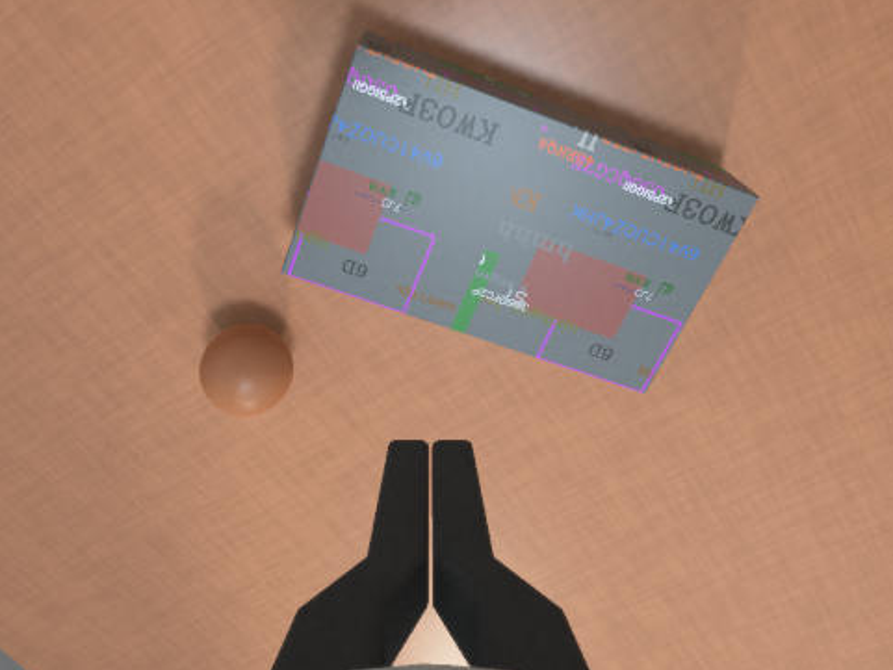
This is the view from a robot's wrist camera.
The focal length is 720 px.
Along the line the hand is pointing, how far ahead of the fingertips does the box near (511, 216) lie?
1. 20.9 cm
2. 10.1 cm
1.
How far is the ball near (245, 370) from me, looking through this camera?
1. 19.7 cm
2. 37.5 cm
2.
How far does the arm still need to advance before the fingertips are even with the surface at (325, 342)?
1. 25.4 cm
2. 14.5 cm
1.
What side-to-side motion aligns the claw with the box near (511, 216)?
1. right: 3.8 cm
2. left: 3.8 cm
1.
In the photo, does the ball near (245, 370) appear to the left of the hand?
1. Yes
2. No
1.
